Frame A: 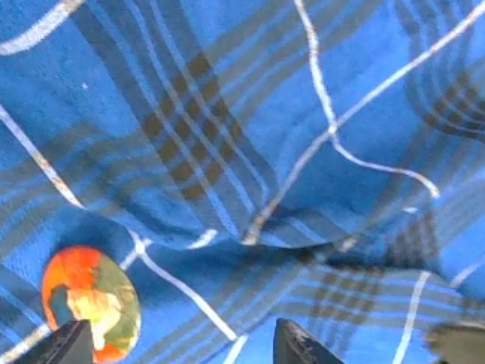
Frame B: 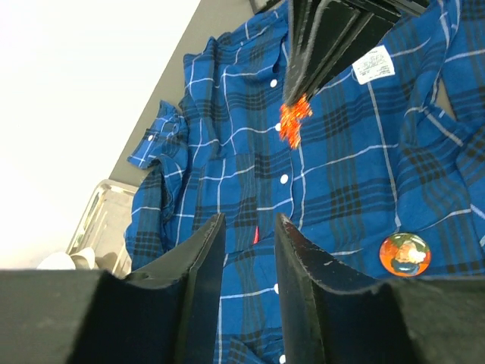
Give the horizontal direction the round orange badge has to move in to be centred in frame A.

right

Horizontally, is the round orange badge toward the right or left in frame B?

right

